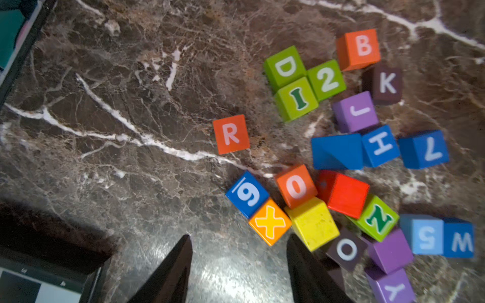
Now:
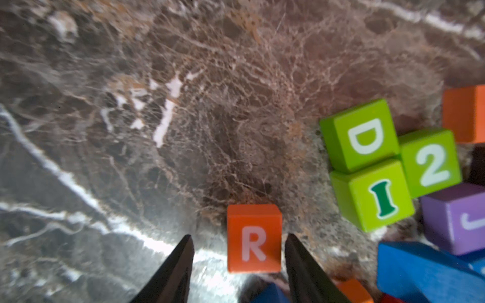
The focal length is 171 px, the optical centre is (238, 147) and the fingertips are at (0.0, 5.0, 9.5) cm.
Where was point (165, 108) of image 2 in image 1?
[172, 67]
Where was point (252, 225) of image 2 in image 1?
[227, 123]
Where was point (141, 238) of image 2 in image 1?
[161, 147]
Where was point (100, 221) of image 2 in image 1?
[136, 138]
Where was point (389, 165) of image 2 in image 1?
[299, 79]
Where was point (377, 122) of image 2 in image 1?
[291, 58]
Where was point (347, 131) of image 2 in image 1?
[275, 64]
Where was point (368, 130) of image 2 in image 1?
[286, 62]
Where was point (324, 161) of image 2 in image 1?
[269, 90]
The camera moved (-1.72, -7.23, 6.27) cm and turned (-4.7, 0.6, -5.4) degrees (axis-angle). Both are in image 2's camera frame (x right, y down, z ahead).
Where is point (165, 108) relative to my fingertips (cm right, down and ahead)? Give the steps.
Match in image 1: (172, 67)
Lens distortion: small, but non-square pixels can throw off triangulation
Depth ≈ 9.9 cm
Right of the camera ≈ -4.2 cm
Down from the camera ≈ -2.1 cm
From the fingertips = (right, down, depth) - fingertips = (-4.2, -2.1, 9.9) - (0.0, 5.0, 9.5) = (-4.2, -7.1, 0.4) cm
Would the fingertips close on that exact spot? no
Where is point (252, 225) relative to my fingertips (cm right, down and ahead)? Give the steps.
Match in image 1: (227, 123)
Lens distortion: small
With the camera's turn undone = (227, 123) rotated by (4.7, -0.6, 5.4) degrees = (228, 107)
Parallax in y = 107 - 225 = -118 px
Pixels from centre = 107 - 147 = -40 px
Depth = (focal length × move down - pixels from centre × move ahead) / parallax = (171 × (-7.23) - (-40) × 6.27) / (-118) = (-1236.33 - (-250.8)) / (-118) = -985.53 / (-118) = 8.4 cm
Right of the camera ≈ 0.7 cm
Down from the camera ≈ 3.6 cm
From the fingertips = (right, down, depth) - fingertips = (0.7, 3.6, 8.4) - (0.0, 5.0, 9.5) = (0.7, -1.4, -1.1) cm
Would the fingertips close on that exact spot? maybe
